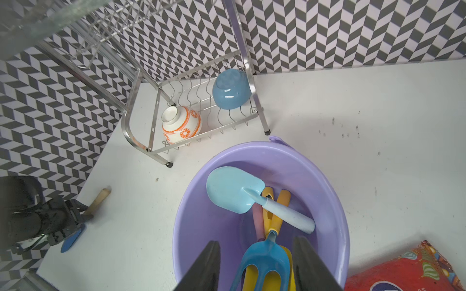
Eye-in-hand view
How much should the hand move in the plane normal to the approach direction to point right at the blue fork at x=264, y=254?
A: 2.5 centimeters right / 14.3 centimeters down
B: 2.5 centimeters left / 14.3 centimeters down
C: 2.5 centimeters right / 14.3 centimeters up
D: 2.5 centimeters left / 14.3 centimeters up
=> A
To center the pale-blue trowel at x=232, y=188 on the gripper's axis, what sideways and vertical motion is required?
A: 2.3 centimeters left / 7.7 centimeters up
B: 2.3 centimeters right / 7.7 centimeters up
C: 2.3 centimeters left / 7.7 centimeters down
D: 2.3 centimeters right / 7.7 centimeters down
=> C
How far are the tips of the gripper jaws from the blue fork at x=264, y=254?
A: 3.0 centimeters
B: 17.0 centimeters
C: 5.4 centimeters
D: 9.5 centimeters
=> B
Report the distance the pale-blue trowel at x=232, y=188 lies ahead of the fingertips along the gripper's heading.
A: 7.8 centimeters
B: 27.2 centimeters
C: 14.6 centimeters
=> C
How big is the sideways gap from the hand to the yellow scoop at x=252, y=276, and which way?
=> 0.7 centimeters right
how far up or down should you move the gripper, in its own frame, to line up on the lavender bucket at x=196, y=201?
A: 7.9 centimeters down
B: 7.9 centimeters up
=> A
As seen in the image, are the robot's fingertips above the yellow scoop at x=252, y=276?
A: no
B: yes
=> B
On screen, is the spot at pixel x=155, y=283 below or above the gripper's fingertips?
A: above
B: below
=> B
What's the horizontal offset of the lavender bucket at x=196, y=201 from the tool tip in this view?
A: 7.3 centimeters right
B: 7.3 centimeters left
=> B
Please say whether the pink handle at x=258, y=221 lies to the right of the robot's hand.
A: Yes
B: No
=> A
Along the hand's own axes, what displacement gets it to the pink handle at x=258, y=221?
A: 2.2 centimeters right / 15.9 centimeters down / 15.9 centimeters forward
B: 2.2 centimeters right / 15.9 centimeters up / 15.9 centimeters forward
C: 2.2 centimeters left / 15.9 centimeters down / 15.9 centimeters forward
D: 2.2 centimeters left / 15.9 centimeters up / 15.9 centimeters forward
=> A
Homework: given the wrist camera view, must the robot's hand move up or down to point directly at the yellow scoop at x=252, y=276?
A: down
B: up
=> A
